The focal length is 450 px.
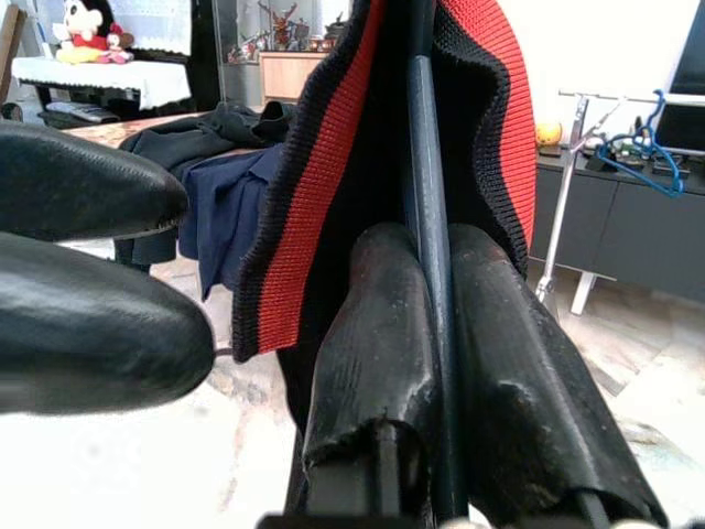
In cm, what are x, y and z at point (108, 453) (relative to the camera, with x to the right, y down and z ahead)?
(-58.0, 46.0, 105.1)

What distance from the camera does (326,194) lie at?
3.60 inches

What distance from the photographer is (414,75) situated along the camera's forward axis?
0.306 feet

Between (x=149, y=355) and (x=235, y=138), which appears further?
(x=235, y=138)

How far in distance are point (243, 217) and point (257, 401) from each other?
760 mm

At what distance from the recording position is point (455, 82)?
0.096 m

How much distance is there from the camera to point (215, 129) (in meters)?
0.846

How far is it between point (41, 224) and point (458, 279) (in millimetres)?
102

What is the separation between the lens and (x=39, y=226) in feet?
0.357

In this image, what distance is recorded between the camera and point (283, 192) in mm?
85

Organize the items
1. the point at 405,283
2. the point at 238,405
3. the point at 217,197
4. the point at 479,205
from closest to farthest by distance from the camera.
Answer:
1. the point at 405,283
2. the point at 479,205
3. the point at 217,197
4. the point at 238,405

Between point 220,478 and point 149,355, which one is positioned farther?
point 220,478

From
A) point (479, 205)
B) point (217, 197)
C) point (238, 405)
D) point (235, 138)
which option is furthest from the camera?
point (238, 405)

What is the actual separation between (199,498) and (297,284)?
104.0cm

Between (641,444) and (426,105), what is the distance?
1326mm

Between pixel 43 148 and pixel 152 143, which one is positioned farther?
pixel 152 143

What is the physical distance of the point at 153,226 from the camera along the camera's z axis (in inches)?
4.82

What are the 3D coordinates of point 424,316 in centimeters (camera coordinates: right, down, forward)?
(1.0, 0.8, 6.3)

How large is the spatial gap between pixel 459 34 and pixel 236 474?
1.092 metres

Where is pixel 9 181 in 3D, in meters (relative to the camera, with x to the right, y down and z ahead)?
(-0.081, -0.019, 0.105)

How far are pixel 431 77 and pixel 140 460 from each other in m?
1.183

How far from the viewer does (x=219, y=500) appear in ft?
3.096

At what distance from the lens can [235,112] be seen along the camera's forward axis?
0.848 m
